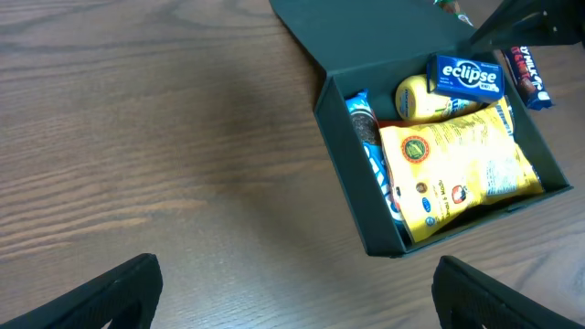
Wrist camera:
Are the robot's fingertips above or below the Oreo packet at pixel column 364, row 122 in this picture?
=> below
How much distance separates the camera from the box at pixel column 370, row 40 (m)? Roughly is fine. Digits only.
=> 0.33
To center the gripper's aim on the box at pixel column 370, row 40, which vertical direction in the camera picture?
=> up
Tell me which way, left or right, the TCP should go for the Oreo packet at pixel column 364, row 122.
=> right
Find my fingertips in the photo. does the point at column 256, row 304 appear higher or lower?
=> lower
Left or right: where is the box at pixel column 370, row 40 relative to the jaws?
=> right
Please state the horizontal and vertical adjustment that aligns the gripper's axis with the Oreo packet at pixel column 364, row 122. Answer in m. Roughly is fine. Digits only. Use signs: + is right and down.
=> (0.07, 0.03)
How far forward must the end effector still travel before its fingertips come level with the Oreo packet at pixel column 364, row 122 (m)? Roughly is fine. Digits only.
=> 0.24
